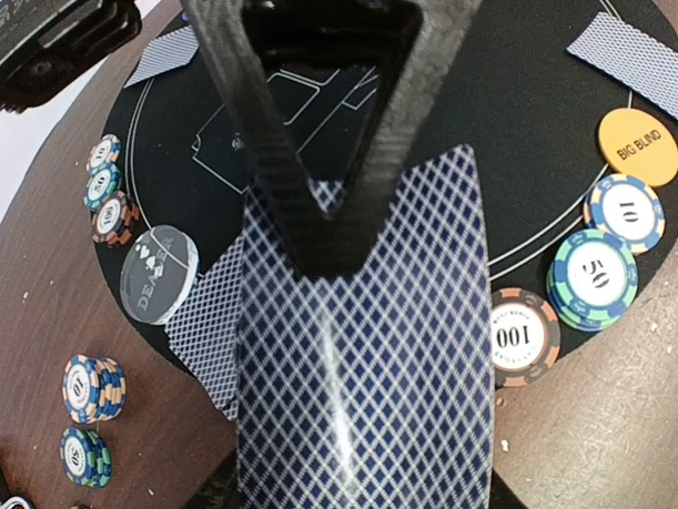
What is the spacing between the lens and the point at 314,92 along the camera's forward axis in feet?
0.725

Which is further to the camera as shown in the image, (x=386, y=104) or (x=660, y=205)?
(x=660, y=205)

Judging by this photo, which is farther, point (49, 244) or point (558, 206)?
point (49, 244)

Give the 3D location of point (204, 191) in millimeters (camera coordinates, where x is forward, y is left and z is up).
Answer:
(222, 84, 40)

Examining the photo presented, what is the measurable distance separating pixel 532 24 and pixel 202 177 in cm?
23.9

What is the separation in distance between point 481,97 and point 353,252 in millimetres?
154

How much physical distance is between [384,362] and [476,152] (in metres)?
0.140

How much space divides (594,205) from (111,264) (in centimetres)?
29.2

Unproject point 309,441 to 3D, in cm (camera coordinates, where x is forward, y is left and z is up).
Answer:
(7.1, 0.6, -3.9)

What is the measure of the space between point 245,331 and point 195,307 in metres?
0.130

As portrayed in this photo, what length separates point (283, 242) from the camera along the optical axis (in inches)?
3.22

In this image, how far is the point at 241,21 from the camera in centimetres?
6.2

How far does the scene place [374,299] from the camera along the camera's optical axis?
0.074m

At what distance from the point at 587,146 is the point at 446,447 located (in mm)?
170

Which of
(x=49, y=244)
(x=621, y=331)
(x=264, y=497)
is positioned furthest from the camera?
(x=49, y=244)

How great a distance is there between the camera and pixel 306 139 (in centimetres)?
21.0

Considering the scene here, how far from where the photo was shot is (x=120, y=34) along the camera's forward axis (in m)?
0.087

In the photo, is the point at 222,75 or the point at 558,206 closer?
the point at 222,75

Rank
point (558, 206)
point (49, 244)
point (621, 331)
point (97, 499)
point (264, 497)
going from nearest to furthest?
point (264, 497) → point (621, 331) → point (558, 206) → point (97, 499) → point (49, 244)

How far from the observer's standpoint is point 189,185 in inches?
8.98

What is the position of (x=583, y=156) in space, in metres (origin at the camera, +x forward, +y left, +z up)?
(0.155, -0.122, 0.050)

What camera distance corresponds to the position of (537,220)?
0.505ft

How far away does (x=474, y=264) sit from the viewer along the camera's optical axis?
0.231 ft
